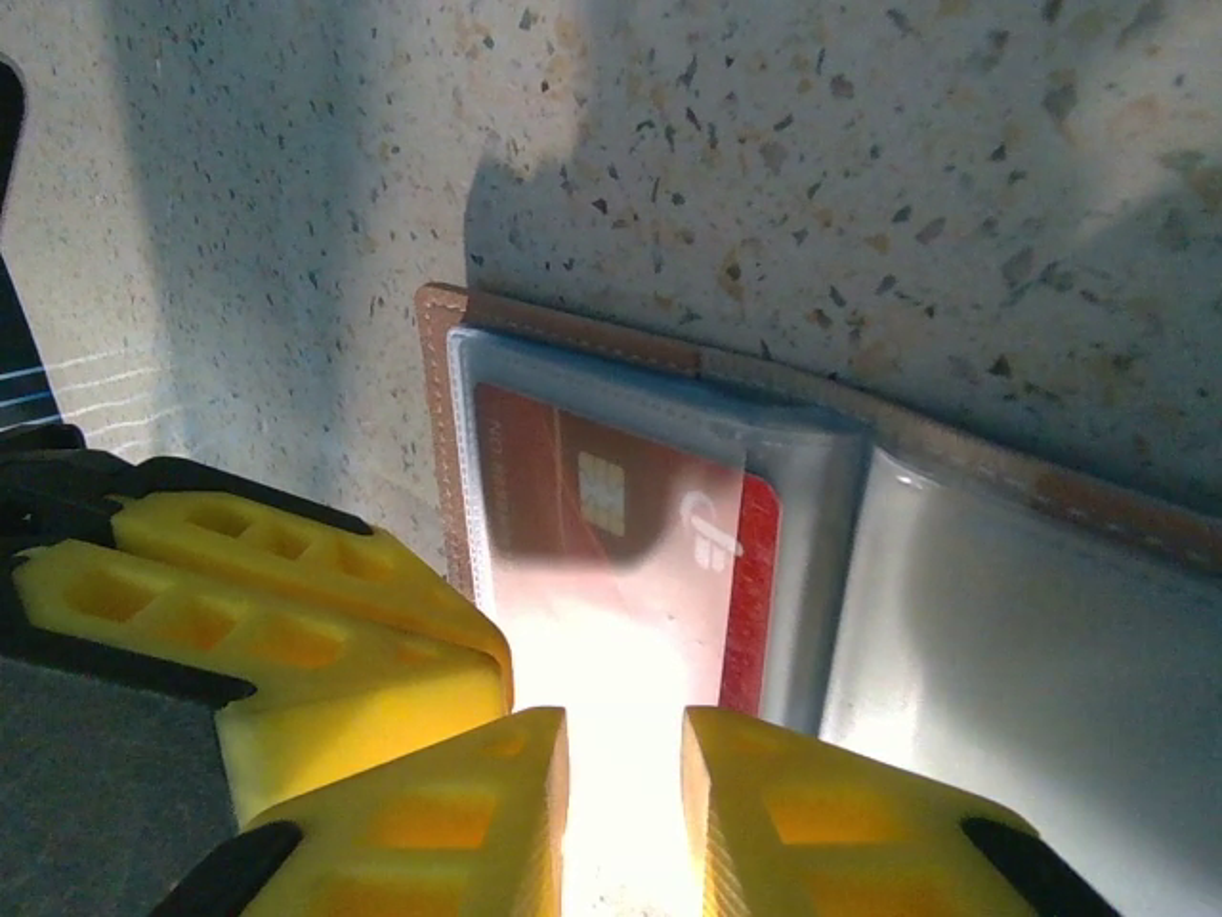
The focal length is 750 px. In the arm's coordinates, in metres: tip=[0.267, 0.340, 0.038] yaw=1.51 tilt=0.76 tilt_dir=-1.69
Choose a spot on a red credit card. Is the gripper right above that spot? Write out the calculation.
Red credit card: pixel (621, 533)
Spot straight below the gripper: (699, 684)
Error right in the picture: about -0.013 m
Error up in the picture: about 0.019 m
Picture right, in the arm's axes = (cos(yaw), sin(yaw)) = (cos(1.51), sin(1.51)) = (0.061, 0.998)
Picture up, in the arm's axes = (-sin(yaw), cos(yaw)) = (-0.998, 0.061)
Move = error right * picture right + error up * picture up = -0.013 * (0.061, 0.998) + 0.019 * (-0.998, 0.061) = (-0.020, -0.012) m
Goal = tip + move = (0.267, 0.340) + (-0.020, -0.012) = (0.247, 0.328) m
Length of the move = sqrt((-0.020)^2 + (-0.012)^2) = 0.023 m
Lined up (within 0.02 m)? 0.023 >= 0.02, so no
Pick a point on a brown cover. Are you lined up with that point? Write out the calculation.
Brown cover: pixel (1148, 524)
Spot straight below the gripper: (699, 684)
Error right in the picture: about 0.043 m
Error up in the picture: about 0.037 m
Picture right, in the arm's axes = (cos(yaw), sin(yaw)) = (cos(1.51), sin(1.51)) = (0.061, 0.998)
Picture up, in the arm's axes = (-sin(yaw), cos(yaw)) = (-0.998, 0.061)
Move = error right * picture right + error up * picture up = 0.043 * (0.061, 0.998) + 0.037 * (-0.998, 0.061) = (-0.034, 0.045) m
Goal = tip + move = (0.267, 0.340) + (-0.034, 0.045) = (0.233, 0.385) m
Length of the move = sqrt((-0.034)^2 + 0.045^2) = 0.056 m
Lined up (within 0.02 m)? 0.056 >= 0.02, so no
